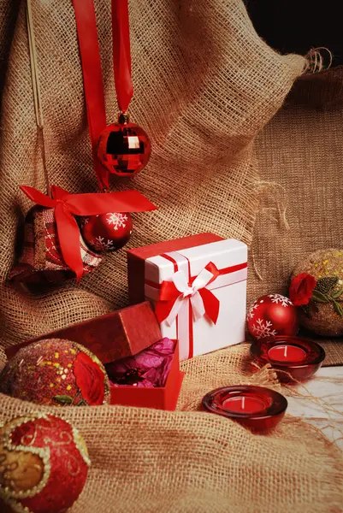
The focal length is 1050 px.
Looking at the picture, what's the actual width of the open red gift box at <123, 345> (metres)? 0.105
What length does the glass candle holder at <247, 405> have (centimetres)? 7.9
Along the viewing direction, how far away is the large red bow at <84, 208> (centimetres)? 111.1
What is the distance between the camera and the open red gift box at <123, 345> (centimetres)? 101.9
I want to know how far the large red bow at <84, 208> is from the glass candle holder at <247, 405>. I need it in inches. 10.8
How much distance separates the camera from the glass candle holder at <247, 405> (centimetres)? 101.3
